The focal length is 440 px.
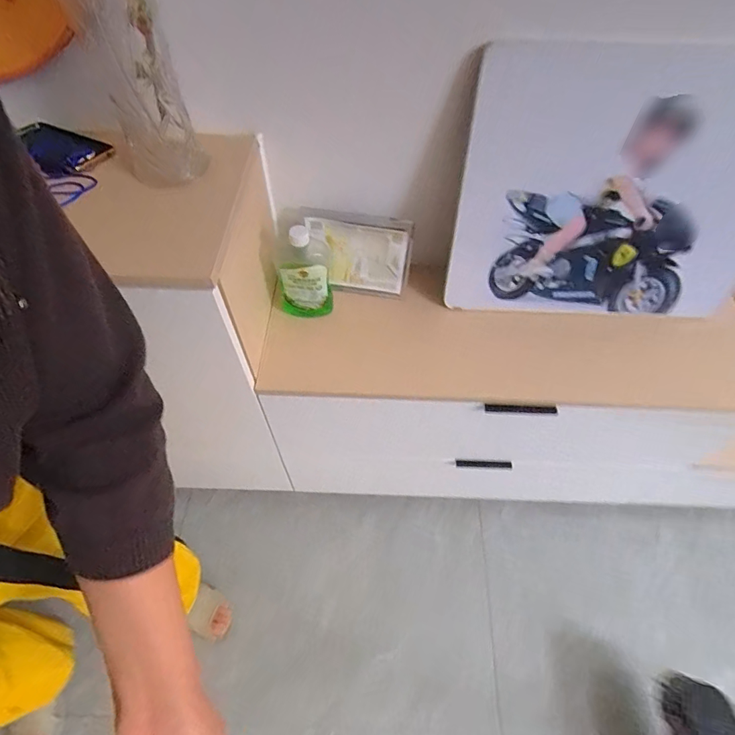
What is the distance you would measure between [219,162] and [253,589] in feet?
3.216

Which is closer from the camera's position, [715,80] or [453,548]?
[715,80]

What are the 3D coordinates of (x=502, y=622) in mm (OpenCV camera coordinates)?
(340, 640, 1094)

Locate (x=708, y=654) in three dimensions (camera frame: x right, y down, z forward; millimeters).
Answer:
(824, 693, 1052)

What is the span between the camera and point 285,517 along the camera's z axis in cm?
119.4

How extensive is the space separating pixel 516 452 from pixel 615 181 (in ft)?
1.654

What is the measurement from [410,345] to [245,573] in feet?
2.467

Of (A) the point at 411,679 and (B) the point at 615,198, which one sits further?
(A) the point at 411,679

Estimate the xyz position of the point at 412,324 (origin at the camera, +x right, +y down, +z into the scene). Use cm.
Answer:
(8.3, -8.1, 81.5)

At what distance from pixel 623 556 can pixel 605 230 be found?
0.897 metres

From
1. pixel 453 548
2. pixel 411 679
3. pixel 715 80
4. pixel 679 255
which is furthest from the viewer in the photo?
pixel 453 548

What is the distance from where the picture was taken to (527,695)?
1.034 meters

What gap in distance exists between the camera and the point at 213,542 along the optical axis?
3.697 feet

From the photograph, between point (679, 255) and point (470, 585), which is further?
point (470, 585)

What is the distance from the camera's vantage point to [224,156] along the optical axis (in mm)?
624

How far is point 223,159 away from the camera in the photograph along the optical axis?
0.620 metres

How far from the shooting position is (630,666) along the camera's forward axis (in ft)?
3.360

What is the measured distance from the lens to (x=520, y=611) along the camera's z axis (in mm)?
1104

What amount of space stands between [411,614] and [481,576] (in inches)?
8.08

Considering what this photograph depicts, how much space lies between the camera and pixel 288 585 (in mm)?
1122

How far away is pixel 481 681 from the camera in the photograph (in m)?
1.013

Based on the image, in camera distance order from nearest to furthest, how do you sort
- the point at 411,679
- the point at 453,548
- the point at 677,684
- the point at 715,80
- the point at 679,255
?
the point at 715,80 → the point at 679,255 → the point at 677,684 → the point at 411,679 → the point at 453,548

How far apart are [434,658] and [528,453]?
583 millimetres
